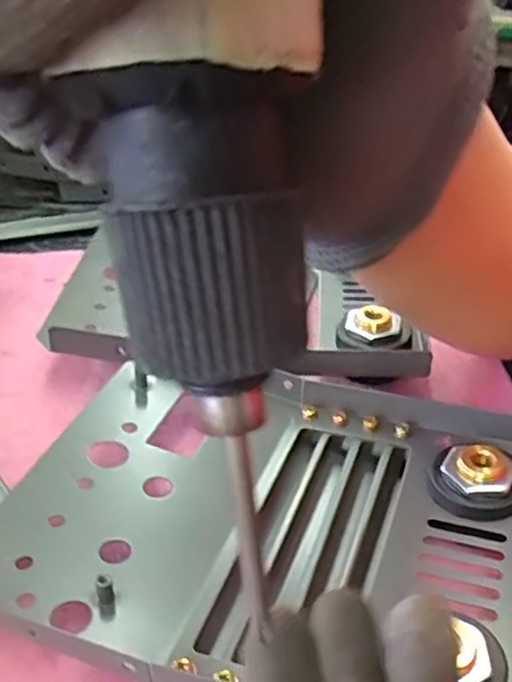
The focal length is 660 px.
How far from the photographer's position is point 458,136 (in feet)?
0.482

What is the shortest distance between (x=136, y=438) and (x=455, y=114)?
0.182m

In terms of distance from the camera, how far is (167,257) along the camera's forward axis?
0.104 metres

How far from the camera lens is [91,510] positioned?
0.243 m

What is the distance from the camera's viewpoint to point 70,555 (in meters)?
0.226

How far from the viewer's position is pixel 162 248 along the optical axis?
0.104 m

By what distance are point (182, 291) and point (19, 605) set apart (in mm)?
153

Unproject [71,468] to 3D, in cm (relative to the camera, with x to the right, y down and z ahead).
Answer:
(-7.1, 5.1, 25.9)

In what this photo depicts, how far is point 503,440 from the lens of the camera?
10.74 inches

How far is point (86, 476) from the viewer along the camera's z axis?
256 millimetres

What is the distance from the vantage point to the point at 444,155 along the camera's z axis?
0.483 ft

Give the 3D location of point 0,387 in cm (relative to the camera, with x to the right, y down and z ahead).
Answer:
(-12.6, 2.7, 34.4)

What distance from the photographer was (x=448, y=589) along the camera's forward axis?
0.212 meters

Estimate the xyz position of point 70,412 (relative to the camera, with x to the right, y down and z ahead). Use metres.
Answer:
(-0.090, 0.038, 0.335)

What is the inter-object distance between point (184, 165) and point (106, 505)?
17.3 centimetres
